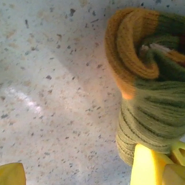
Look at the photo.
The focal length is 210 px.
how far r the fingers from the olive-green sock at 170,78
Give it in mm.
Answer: around 56 mm
